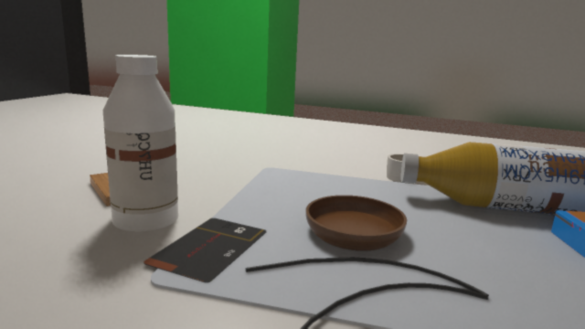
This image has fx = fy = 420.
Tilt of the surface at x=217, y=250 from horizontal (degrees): 0
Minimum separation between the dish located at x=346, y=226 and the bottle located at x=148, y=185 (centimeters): 11.1
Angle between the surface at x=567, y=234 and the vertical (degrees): 0
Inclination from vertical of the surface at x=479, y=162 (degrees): 38
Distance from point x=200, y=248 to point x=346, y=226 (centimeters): 12.1
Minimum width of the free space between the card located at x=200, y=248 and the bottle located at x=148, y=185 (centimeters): 2.6
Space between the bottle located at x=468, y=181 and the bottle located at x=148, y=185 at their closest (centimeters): 21.6
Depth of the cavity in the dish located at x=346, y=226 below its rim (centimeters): 1.3
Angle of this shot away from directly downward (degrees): 73
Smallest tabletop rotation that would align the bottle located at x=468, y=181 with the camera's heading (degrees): 81
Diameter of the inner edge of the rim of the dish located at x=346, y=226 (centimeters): 7.8
